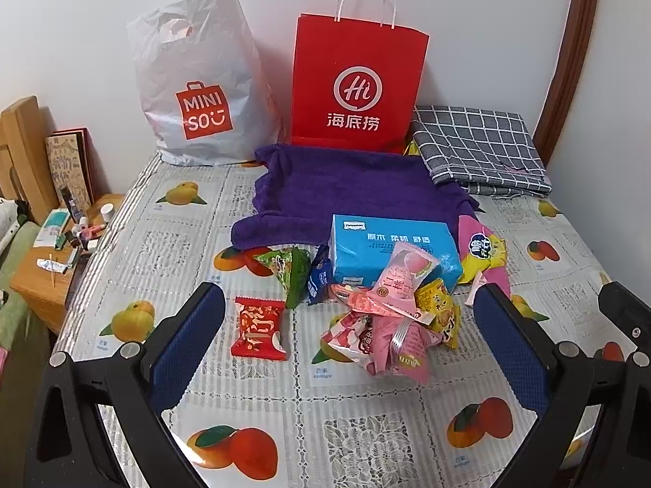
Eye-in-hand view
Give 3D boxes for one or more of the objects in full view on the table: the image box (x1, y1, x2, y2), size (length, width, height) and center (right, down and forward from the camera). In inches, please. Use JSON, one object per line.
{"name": "red snack packet", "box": [231, 297, 286, 360], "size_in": [2.6, 2.3, 0.8], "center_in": [-2.8, 3.6, 12.2]}
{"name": "green snack packet", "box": [254, 247, 311, 309], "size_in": [2.7, 1.6, 2.4], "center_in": [-1.8, 1.1, 13.6]}
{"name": "blue snack packet", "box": [307, 245, 333, 305], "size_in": [2.2, 1.0, 1.8], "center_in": [-0.4, 1.5, 13.8]}

